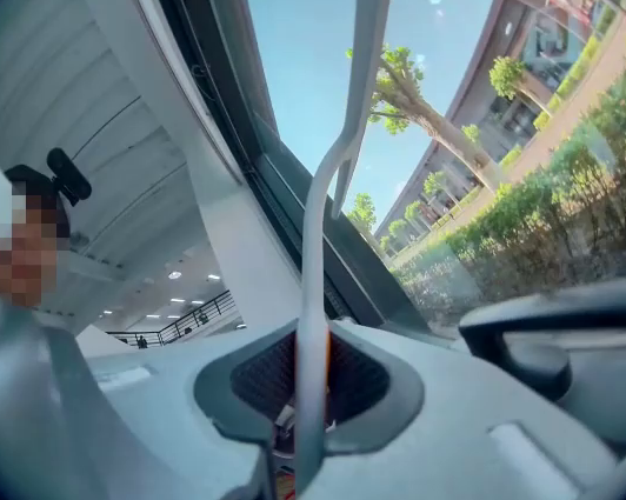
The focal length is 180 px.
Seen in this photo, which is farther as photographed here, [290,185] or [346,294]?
[290,185]

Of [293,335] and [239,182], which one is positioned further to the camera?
[239,182]

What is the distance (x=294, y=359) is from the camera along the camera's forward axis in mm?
94

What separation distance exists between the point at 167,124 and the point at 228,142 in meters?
0.92

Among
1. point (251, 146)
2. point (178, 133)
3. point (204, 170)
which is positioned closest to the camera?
point (251, 146)

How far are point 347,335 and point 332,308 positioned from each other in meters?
0.40

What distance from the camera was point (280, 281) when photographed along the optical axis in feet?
1.80

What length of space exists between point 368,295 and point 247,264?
0.39m

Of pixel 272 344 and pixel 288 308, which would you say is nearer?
pixel 272 344

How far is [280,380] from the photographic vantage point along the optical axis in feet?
0.28

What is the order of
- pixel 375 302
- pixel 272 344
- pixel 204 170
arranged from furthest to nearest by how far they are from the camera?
pixel 204 170 > pixel 375 302 > pixel 272 344

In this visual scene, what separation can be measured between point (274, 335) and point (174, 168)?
1.87 m

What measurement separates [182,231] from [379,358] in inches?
94.81

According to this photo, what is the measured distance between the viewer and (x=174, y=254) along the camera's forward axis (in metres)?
1.85

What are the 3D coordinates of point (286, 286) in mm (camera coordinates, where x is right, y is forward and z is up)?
(-81, 543, -113)

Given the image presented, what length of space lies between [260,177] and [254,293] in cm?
40.7

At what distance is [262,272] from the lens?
56.2cm

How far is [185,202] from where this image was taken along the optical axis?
1.65 m

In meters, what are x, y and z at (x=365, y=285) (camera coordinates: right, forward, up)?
(0.142, 0.473, -0.098)

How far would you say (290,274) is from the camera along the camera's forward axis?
0.55 metres

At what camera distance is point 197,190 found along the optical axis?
0.69 m

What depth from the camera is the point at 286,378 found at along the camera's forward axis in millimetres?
89

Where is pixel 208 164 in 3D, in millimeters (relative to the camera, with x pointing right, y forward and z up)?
(-509, 731, 406)
